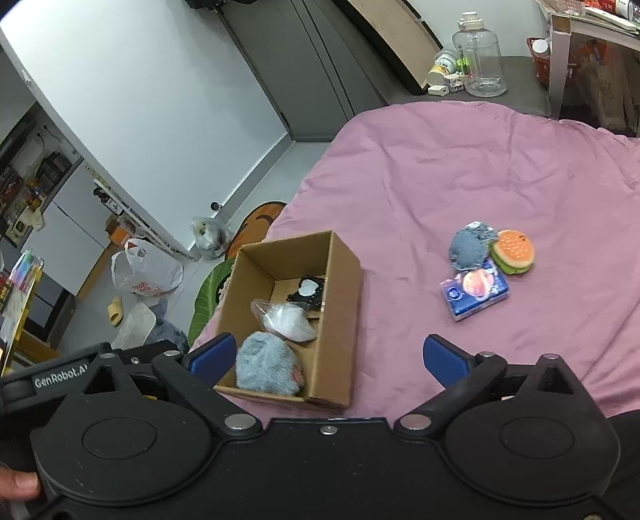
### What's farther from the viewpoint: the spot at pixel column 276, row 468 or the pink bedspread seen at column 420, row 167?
pink bedspread seen at column 420, row 167

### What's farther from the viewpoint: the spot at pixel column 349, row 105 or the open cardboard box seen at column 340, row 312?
spot at pixel column 349, row 105

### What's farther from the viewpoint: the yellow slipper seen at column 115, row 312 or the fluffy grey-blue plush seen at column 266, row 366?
yellow slipper

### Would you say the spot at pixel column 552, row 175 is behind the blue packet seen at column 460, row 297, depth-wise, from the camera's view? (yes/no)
Yes.

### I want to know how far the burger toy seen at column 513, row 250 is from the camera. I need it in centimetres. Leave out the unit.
30.4

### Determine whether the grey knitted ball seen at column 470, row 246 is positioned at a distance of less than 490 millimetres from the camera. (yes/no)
Yes.

